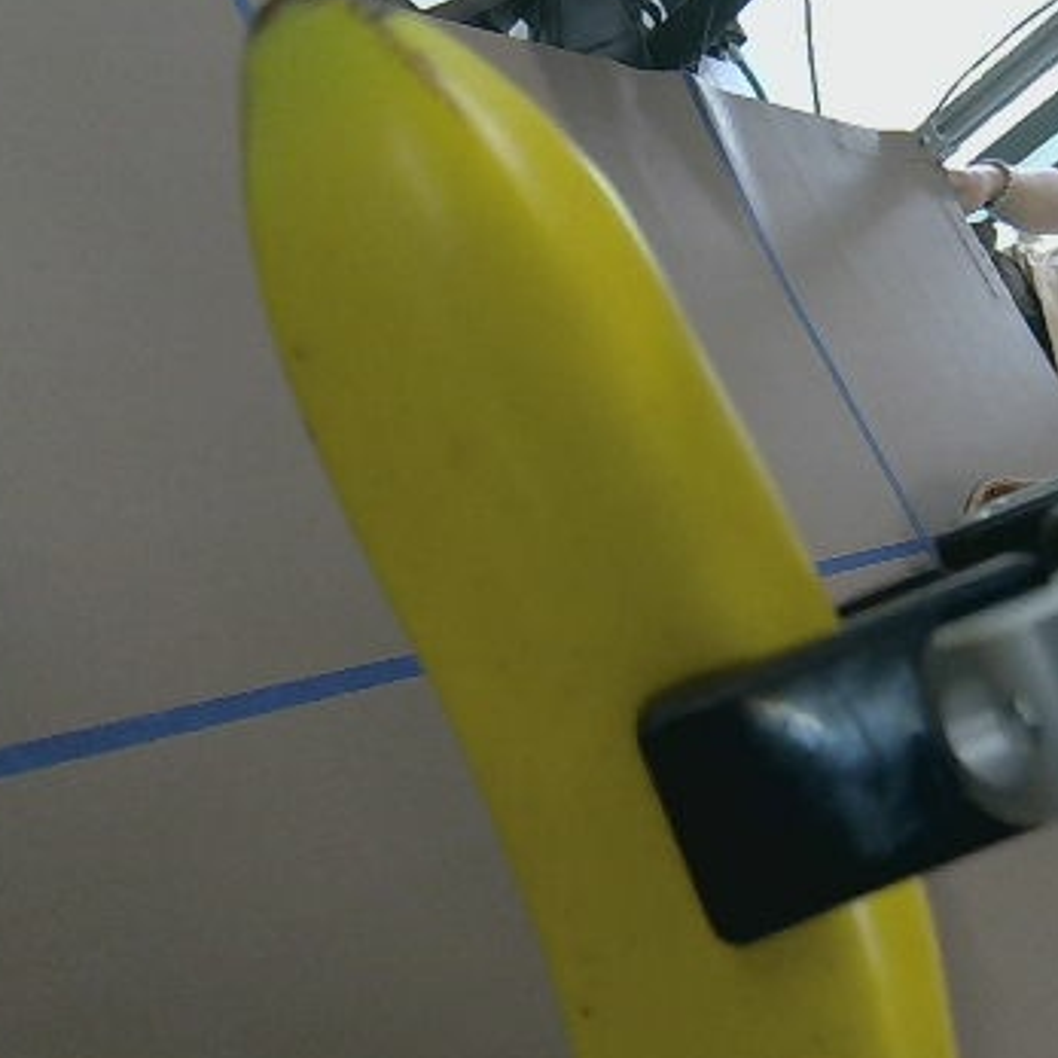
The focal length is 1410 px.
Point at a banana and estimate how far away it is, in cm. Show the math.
Position in the image: (559, 501)
Edge pixels: (449, 710), (821, 591)
Apparent size = √((821 - 449)² + (710 - 591)²) = 391 px
Physical size ≈ 4.0 cm
Distance from the camera = focal length · physical size / apparent size = 1410 · 4.0 / 391 = 14.4 cm
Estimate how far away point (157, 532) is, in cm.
54.7
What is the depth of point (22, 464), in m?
0.520
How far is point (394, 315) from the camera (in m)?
0.138
